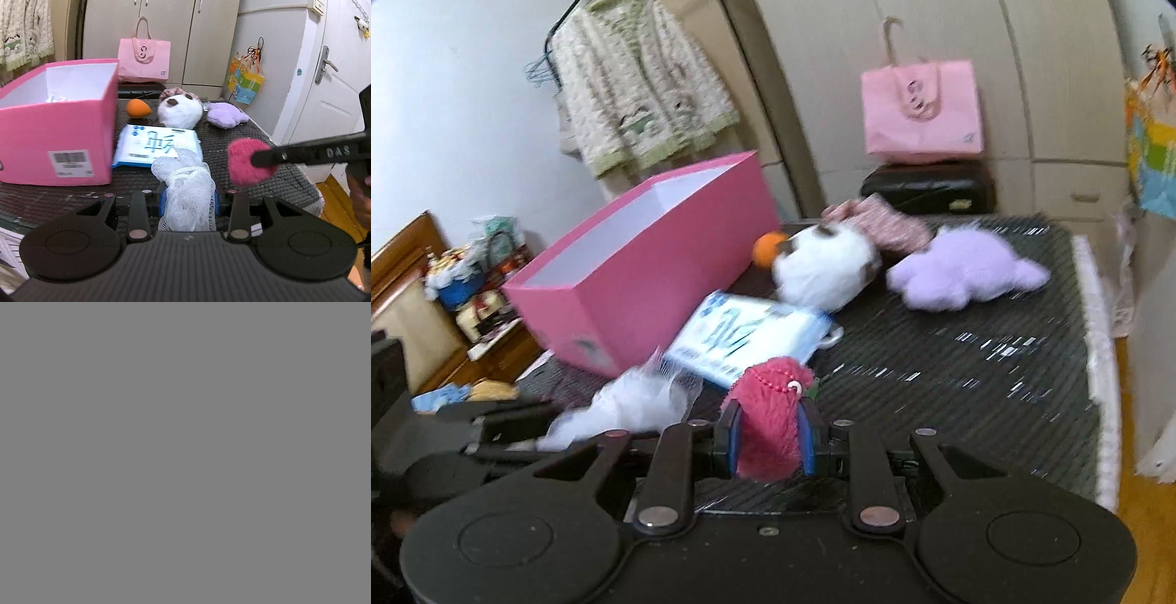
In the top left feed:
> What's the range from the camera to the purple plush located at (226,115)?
It's about 353 millimetres away.
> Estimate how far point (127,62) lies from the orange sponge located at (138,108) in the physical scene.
I'd say 726 millimetres.
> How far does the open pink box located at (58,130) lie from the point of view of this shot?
That's 134 millimetres.
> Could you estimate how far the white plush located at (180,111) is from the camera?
Depth: 294 millimetres.
